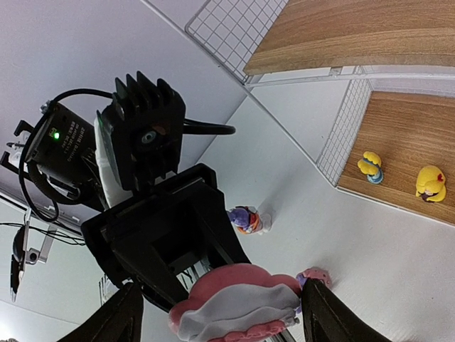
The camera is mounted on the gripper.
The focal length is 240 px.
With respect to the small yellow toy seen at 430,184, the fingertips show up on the left side of the frame.
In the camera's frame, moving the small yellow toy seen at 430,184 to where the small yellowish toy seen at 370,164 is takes 3.7 centimetres to the left, 2.4 centimetres up and 7.5 centimetres forward.
